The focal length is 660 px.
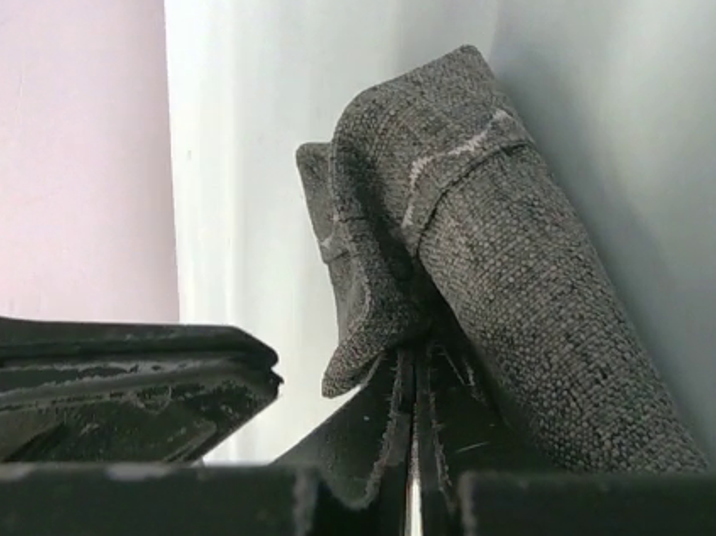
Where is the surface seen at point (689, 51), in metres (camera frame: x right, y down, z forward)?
(0.062, -0.041, 0.115)

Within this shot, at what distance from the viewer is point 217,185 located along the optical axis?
0.501 meters

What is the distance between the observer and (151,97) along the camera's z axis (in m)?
0.653

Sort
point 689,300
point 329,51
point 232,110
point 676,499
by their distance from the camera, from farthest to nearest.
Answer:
point 232,110 > point 329,51 > point 689,300 > point 676,499

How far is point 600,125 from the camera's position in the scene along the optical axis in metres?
0.138

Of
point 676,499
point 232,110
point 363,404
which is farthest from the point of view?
point 232,110

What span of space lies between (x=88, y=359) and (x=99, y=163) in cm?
57.0

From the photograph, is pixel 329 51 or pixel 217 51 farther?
pixel 217 51

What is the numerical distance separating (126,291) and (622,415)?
2.276ft

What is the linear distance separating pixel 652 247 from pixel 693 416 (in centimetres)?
3.5

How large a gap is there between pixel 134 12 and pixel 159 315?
32.2 cm

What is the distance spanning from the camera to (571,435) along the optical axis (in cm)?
11.0

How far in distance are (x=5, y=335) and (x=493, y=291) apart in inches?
3.92

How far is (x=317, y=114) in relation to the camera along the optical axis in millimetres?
289

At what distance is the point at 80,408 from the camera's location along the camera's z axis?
0.432 feet

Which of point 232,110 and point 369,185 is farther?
point 232,110

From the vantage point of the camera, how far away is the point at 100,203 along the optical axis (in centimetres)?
68.2

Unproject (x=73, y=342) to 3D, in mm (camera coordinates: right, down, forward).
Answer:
(-58, 15, 142)

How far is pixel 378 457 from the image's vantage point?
79 mm

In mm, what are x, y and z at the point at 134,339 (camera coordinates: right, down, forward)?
(-47, 15, 144)

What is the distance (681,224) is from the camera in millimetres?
122

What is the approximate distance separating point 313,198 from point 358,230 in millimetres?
28
